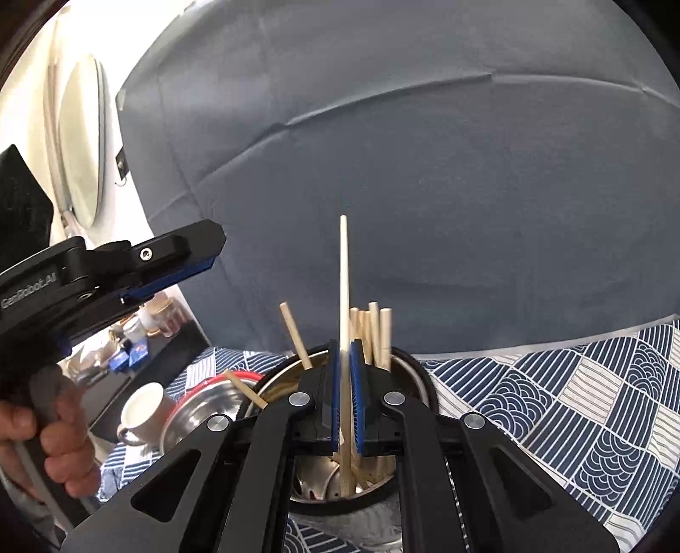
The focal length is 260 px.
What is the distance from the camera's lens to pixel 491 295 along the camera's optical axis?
25.3cm

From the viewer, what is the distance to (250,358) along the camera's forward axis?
1.442 feet

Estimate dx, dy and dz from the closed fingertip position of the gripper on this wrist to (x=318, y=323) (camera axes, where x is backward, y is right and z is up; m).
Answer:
(-0.237, -0.030, -0.020)

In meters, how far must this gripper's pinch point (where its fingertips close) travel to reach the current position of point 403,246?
0.166

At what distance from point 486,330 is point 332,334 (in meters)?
0.207

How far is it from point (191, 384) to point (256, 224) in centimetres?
34.3

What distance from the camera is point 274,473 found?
0.156 ft

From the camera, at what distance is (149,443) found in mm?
269

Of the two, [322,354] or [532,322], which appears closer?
[322,354]

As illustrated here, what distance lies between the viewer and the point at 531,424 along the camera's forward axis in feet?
0.606

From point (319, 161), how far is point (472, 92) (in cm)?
16.5

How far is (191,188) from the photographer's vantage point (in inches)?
12.74

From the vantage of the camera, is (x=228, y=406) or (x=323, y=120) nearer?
(x=323, y=120)

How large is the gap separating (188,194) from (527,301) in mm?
475

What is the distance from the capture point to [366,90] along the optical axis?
0.192 metres

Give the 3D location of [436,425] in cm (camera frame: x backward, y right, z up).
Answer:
(-6.4, 2.8, -4.1)

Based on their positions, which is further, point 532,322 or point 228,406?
point 228,406

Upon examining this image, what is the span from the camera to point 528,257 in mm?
216

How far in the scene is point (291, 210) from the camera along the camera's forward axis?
28.6 cm

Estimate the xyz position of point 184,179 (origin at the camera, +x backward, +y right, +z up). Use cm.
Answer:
(-32.0, -23.0, 15.4)

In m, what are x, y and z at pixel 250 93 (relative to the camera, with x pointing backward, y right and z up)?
(-0.224, -0.098, 0.212)

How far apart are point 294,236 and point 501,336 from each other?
28.1cm

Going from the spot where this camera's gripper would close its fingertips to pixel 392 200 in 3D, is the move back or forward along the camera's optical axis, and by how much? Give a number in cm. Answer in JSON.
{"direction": "forward", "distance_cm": 11.3}

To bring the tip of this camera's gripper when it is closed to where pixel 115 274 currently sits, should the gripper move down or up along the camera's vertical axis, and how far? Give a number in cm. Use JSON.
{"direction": "up", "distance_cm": 4.0}

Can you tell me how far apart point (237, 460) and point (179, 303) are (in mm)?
542

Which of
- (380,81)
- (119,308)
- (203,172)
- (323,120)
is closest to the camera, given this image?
(119,308)

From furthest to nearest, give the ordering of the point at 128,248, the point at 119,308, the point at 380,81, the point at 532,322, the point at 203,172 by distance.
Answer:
the point at 203,172 > the point at 532,322 > the point at 380,81 > the point at 119,308 > the point at 128,248
